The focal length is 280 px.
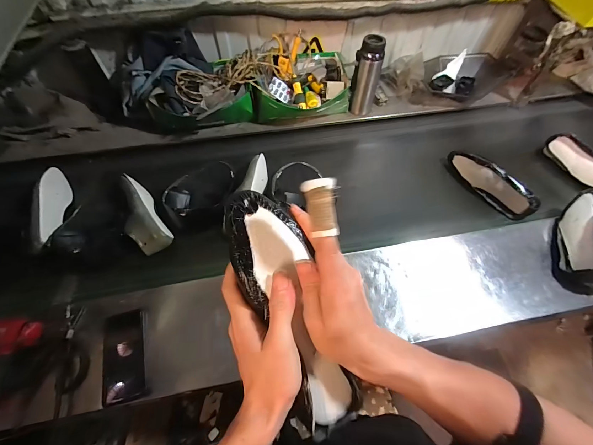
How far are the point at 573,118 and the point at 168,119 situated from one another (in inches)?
57.06

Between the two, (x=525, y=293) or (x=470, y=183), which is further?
(x=470, y=183)

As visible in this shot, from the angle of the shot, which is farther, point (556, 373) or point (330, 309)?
point (556, 373)

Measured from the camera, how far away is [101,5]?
73.4 cm

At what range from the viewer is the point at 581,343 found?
132.5 centimetres

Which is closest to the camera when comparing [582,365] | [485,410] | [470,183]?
[485,410]

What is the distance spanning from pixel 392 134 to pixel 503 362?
1.250m

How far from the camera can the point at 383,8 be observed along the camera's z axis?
33.82 inches

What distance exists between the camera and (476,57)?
103.7 cm

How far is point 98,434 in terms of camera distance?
1.018m

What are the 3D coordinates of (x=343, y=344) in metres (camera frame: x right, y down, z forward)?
(0.045, 0.115, 0.263)

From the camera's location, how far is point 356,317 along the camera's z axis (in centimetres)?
26.9

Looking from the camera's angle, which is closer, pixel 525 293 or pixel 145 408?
pixel 525 293

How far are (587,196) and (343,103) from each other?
731 millimetres

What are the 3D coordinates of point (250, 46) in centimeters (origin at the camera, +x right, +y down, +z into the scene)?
(-15.1, -57.7, 91.6)

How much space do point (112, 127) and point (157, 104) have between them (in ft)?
0.841

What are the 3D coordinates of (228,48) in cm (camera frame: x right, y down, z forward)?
(-22.2, -56.6, 91.0)

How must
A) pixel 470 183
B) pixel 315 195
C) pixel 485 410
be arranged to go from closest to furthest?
pixel 315 195 < pixel 485 410 < pixel 470 183

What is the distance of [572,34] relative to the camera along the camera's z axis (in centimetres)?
79.5

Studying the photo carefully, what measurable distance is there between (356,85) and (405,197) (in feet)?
1.395

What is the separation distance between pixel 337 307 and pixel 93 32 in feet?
3.366

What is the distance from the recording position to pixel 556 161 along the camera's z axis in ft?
3.040

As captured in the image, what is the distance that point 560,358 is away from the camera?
4.361ft
